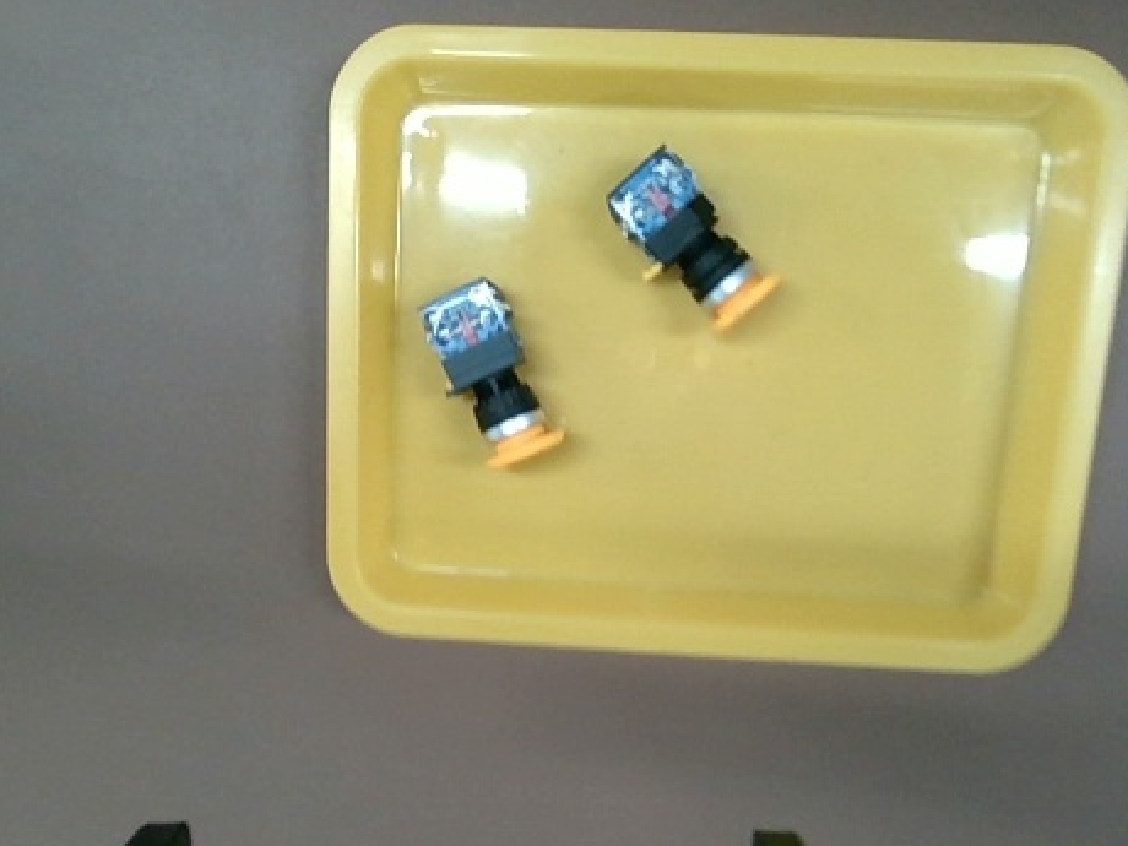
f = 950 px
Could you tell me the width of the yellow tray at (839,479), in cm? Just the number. 34.4
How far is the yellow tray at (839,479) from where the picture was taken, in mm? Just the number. 457
